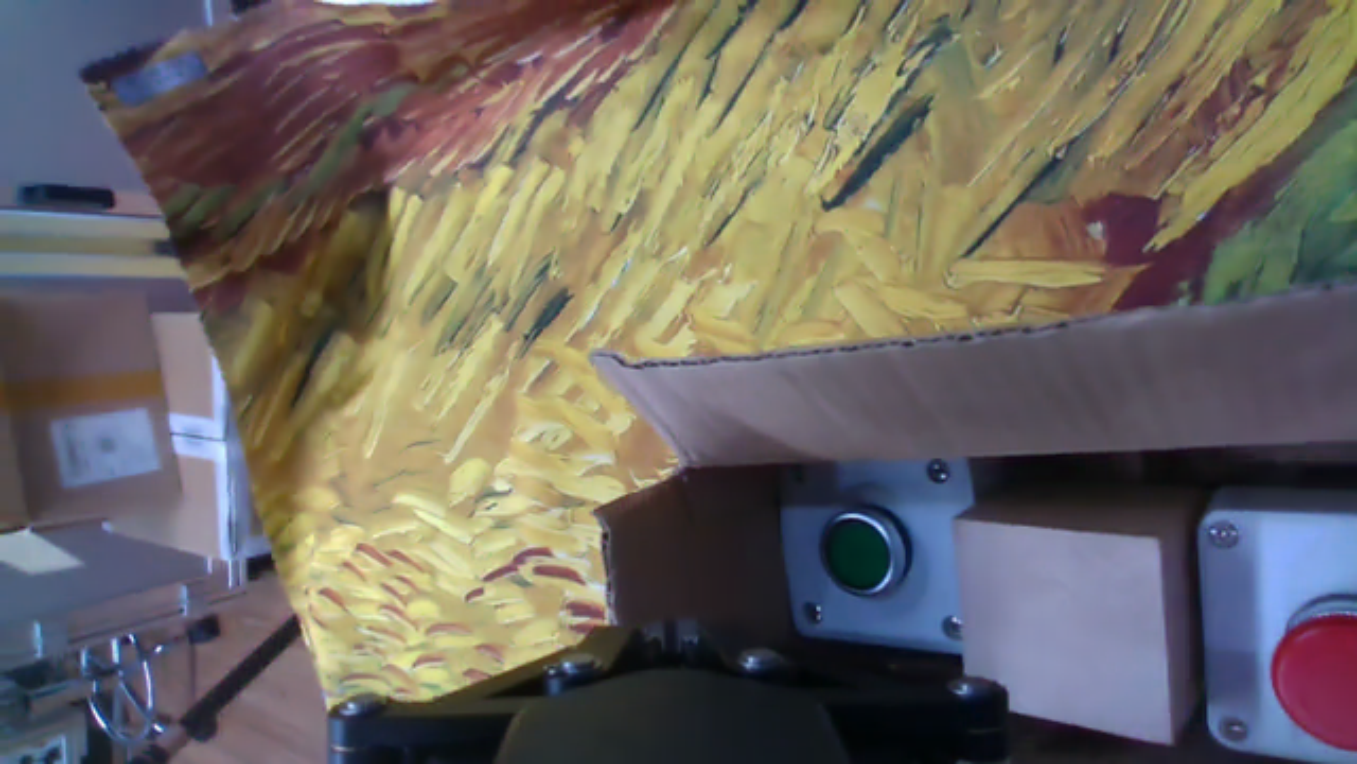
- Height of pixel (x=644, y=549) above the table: 7 inches
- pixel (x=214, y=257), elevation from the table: 3 inches
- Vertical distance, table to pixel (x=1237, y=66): 0 inches
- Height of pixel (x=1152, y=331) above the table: 7 inches
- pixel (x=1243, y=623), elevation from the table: 3 inches
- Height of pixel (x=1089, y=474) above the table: 2 inches
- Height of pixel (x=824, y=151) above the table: 0 inches
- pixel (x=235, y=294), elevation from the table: 3 inches
